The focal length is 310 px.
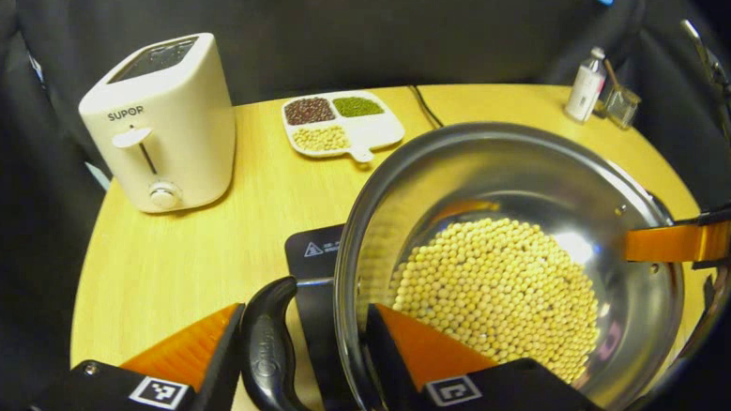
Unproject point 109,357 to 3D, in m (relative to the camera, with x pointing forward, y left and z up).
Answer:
(0.155, 0.207, -0.159)

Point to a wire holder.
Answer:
(622, 105)

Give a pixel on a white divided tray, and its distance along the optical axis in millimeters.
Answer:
(345, 127), 378 millimeters

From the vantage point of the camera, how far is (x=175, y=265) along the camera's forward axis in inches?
9.13

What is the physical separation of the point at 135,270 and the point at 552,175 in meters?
0.386

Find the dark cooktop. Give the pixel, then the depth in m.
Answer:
(313, 248), 0.213 m

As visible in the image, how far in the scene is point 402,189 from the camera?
179mm

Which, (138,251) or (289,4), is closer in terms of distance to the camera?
(138,251)

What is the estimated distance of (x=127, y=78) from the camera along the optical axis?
0.184 m

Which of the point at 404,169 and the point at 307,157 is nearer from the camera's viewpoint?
the point at 404,169

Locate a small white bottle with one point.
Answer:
(586,85)

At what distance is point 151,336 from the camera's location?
0.593 feet

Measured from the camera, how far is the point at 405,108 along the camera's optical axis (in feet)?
1.450

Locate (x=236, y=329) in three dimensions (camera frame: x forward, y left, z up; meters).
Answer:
(0.109, 0.051, -0.062)

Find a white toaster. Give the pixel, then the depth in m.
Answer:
[164,127], 0.191 m

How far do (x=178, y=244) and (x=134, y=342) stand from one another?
12.0 centimetres

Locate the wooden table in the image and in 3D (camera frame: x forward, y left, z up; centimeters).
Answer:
(172,266), at (22.9, 17.4, -6.9)

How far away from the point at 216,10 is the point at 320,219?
0.353 metres

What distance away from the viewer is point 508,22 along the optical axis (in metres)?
0.420

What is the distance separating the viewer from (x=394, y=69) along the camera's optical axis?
460 millimetres

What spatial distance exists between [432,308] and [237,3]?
453mm

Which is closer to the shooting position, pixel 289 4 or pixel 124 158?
pixel 124 158

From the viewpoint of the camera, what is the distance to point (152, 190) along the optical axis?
23.0cm
